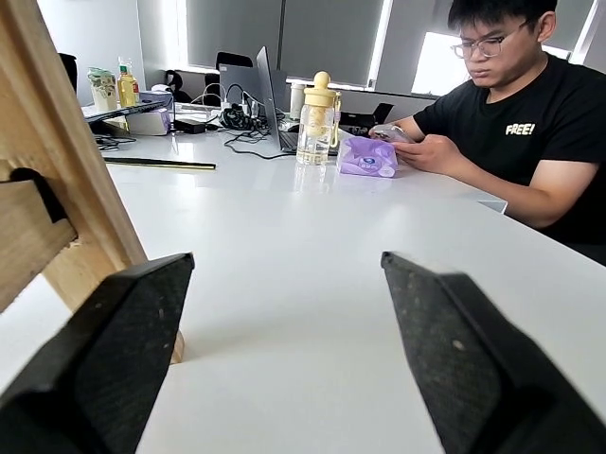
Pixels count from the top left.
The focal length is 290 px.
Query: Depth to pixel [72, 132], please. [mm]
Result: Maybe 89 mm.
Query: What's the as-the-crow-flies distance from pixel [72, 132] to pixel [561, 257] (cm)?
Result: Best guess: 47.3 cm.
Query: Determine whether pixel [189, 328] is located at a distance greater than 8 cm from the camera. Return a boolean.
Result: True
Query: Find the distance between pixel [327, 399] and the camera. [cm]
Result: That's 15.7 cm.
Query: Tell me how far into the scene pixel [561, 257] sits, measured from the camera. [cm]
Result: It's roughly 34.8 cm from the lens.
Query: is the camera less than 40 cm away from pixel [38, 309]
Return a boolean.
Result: True
